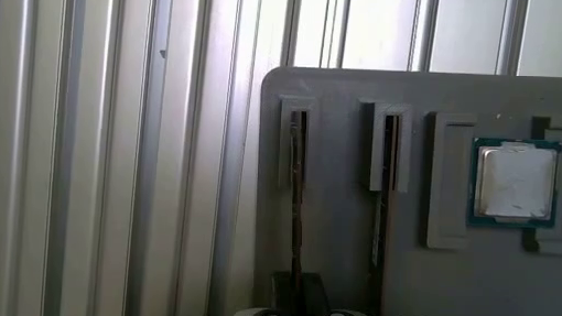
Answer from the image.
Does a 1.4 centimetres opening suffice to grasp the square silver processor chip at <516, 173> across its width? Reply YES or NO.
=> NO
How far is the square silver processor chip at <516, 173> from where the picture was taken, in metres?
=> 0.177 metres
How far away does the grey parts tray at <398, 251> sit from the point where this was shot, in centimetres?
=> 19.2 centimetres
